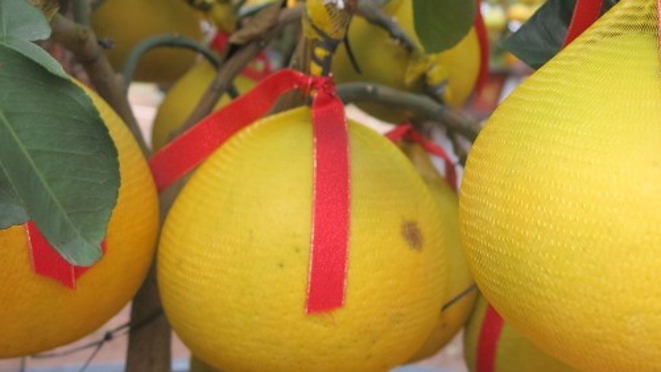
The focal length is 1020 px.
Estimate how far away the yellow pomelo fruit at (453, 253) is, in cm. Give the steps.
Edges: (419, 147), (427, 359)
Actual size ~ 17.4 cm
Size in the image = sqrt((427 - 419)**2 + (359 - 147)**2) = 212 px
Distance from the camera = focal length * actual size / size in the image = 1020 * 17.4 / 212 = 83.7 cm
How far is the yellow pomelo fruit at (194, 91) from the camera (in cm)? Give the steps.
Edges: (150, 146), (259, 74)
Actual size ~ 13.2 cm
Size in the image = sqrt((259 - 150)**2 + (146 - 74)**2) = 131 px
Distance from the camera = focal length * actual size / size in the image = 1020 * 13.2 / 131 = 102.8 cm
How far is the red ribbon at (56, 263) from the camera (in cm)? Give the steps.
Edges: (25, 226), (83, 274)
Actual size ~ 4.3 cm
Size in the image = sqrt((83 - 25)**2 + (274 - 226)**2) = 75 px
Distance from the camera = focal length * actual size / size in the image = 1020 * 4.3 / 75 = 58.5 cm
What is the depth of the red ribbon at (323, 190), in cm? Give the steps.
Edges: (308, 74), (309, 313)
Actual size ~ 14.9 cm
Size in the image = sqrt((309 - 308)**2 + (313 - 74)**2) = 239 px
Distance from the camera = focal length * actual size / size in the image = 1020 * 14.9 / 239 = 63.6 cm
